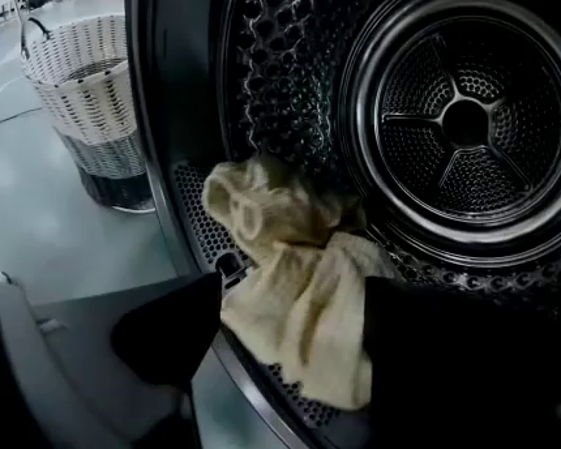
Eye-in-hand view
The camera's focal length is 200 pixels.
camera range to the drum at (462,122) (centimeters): 24.9
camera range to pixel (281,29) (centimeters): 20.7
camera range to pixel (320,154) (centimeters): 41.9
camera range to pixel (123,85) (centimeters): 20.0
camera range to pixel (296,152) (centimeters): 38.3
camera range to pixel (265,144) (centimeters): 33.5
